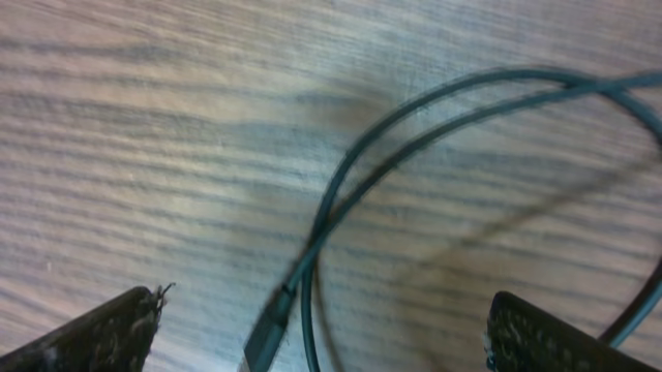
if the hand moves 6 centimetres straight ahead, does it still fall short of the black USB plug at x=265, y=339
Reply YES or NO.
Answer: NO
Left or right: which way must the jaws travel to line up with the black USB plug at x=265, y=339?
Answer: Left
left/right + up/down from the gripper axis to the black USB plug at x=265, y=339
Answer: Left by 2.7 centimetres / down by 4.8 centimetres
